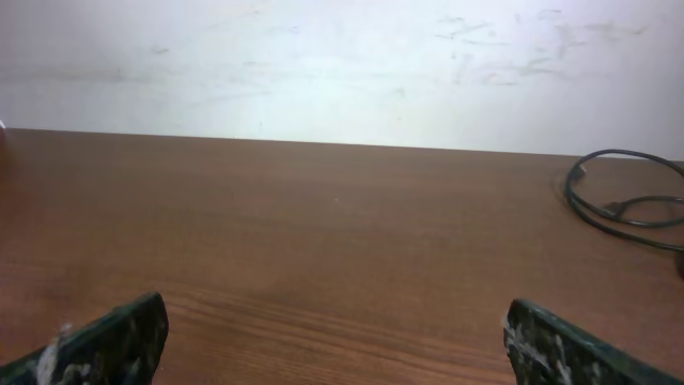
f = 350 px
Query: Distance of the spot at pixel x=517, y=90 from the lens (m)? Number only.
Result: 0.531
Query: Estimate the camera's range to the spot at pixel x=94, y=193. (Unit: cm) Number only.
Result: 53.4
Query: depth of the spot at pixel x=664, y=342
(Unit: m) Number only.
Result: 0.268
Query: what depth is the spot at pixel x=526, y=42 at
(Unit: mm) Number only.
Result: 497
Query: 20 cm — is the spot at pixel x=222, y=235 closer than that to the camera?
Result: no
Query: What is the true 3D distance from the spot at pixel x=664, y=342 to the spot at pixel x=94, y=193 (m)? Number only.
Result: 0.695
